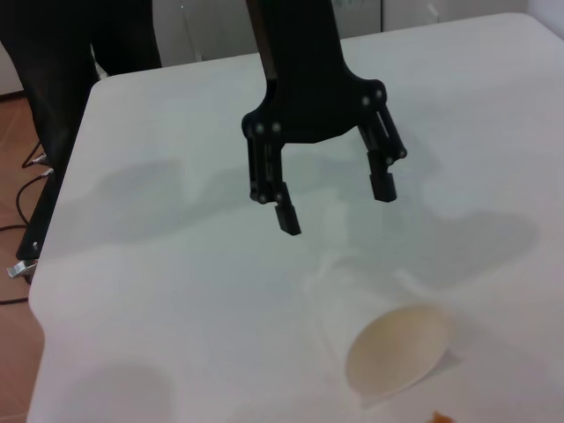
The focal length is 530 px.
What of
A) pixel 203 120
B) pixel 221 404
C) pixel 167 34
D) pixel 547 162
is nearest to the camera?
pixel 221 404

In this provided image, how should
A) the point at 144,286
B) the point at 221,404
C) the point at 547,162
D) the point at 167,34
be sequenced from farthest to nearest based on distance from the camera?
the point at 167,34
the point at 547,162
the point at 144,286
the point at 221,404

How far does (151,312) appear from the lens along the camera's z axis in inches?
16.46

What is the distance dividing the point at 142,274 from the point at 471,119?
15.06 inches

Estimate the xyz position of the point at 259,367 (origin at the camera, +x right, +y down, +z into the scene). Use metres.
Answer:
(-0.020, 0.108, 0.373)

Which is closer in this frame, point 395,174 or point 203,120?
point 395,174

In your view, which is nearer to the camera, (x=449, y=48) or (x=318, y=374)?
(x=318, y=374)

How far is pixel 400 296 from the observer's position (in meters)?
0.41

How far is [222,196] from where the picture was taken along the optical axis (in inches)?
20.47

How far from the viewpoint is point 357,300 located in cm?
41.1

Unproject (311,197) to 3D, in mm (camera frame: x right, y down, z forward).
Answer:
(22, -14, 507)

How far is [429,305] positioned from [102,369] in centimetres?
24.2

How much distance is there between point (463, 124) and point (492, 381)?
0.31m

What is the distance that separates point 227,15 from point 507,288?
57.29 inches

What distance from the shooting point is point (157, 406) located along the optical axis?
357 millimetres

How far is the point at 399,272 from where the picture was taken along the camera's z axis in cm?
42.9

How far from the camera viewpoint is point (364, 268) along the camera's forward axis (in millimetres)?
435

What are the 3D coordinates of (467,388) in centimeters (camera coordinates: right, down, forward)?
(11.6, 11.4, 35.0)

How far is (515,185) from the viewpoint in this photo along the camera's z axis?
1.634 feet

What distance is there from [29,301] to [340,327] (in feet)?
0.83

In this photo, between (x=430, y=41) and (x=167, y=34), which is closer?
(x=430, y=41)

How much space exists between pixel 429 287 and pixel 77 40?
1.27 m

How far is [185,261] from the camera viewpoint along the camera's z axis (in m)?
0.46
